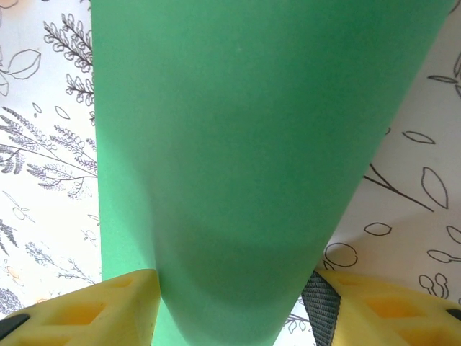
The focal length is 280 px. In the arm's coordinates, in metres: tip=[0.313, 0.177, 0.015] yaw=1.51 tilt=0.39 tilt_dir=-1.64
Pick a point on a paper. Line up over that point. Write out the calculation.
Paper: at (245, 144)
Going straight down, the gripper lands at: (236, 280)
Gap right in the picture ≈ 0.004 m
Gap up in the picture ≈ 0.050 m
Picture right, in the arm's axes = (cos(yaw), sin(yaw)) = (cos(1.51), sin(1.51)) = (0.061, 0.998)
Picture up, in the arm's axes = (-sin(yaw), cos(yaw)) = (-0.998, 0.061)
Move = gap right × picture right + gap up × picture up = 0.004 × (0.061, 0.998) + 0.050 × (-0.998, 0.061) = (-0.050, 0.007) m
Goal = tip + move = (0.313, 0.177) + (-0.050, 0.007) = (0.263, 0.184) m
Length of the move = √((-0.050)² + 0.007²) = 0.050 m
Lined up already (within 0.02 m)? 0.050 ≥ 0.02, so no
